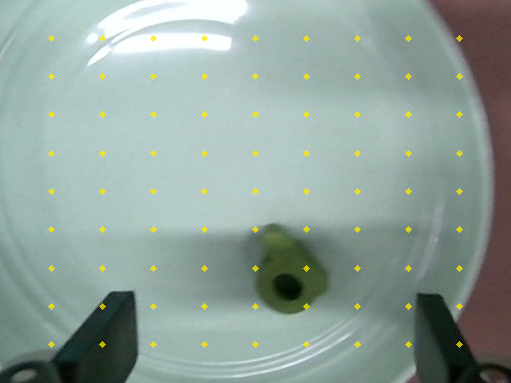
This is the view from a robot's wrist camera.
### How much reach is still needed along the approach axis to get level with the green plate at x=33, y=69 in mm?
31 millimeters

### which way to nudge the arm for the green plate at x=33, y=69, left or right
left

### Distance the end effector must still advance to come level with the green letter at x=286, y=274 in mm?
35 millimeters

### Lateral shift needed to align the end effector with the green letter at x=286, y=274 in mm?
2 millimeters to the right

